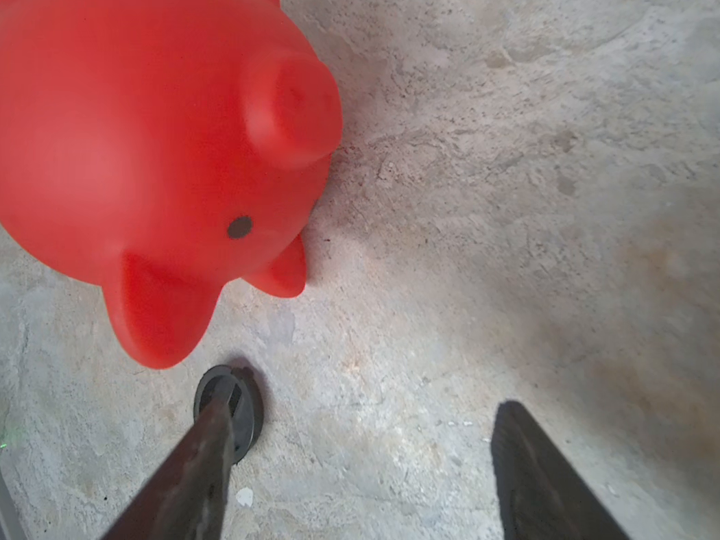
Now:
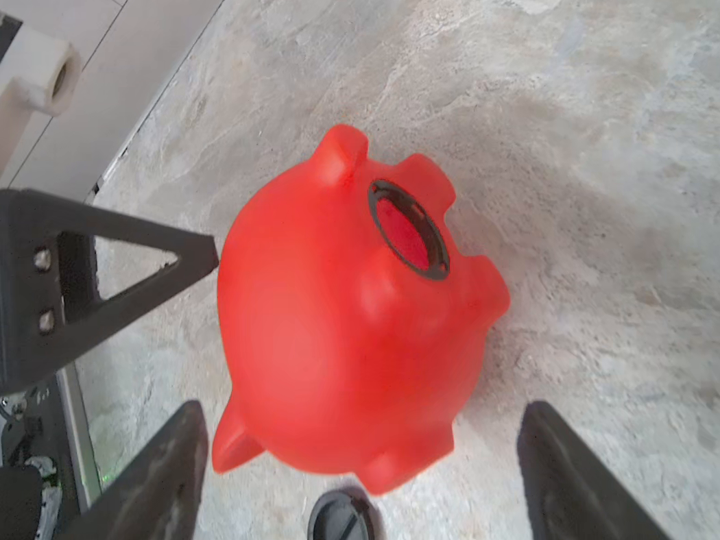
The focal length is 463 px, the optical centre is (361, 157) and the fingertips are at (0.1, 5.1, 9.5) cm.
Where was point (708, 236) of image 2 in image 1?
out of view
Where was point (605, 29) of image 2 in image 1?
out of view
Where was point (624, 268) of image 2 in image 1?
[473, 38]
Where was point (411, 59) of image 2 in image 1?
out of view
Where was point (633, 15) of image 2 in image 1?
out of view
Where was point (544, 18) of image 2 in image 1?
out of view
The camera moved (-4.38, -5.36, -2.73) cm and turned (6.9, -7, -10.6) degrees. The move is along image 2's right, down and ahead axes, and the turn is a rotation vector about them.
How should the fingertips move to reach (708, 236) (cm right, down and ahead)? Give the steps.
In image 1: out of view, so can't triangulate
Depth by eye: about 18.1 cm
Right of the camera: about 13.6 cm
Down from the camera: about 2.9 cm
From the fingertips = (right, down, depth) - fingertips = (13.6, 2.9, 18.1) - (0.1, 5.1, 9.5) = (13.5, -2.2, 8.6) cm
Between the fingers? no
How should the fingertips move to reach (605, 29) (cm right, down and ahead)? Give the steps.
In image 1: out of view, so can't triangulate
Depth by eye: about 23.3 cm
Right of the camera: about 12.4 cm
Down from the camera: about -6.0 cm
From the fingertips = (right, down, depth) - fingertips = (12.4, -6.0, 23.3) - (0.1, 5.1, 9.5) = (12.3, -11.1, 13.8) cm
Between the fingers? no
